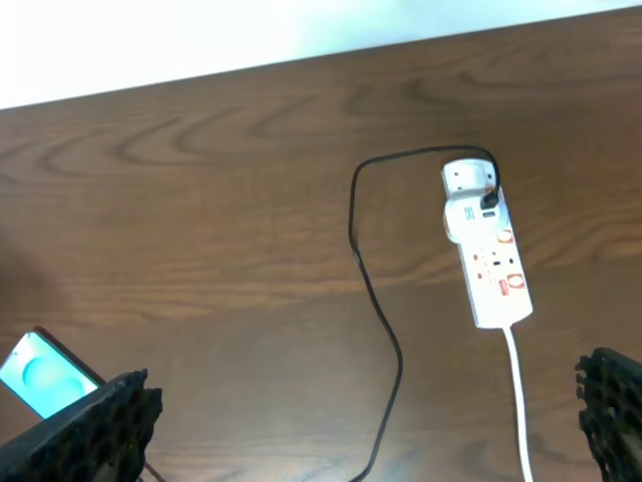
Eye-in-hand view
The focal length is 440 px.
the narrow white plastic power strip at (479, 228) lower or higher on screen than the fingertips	higher
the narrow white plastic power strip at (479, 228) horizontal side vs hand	right
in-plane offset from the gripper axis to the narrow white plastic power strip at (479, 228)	14.0 centimeters right; 12.0 centimeters down
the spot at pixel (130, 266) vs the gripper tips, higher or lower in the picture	higher
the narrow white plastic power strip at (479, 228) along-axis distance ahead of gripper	37.7 centimeters
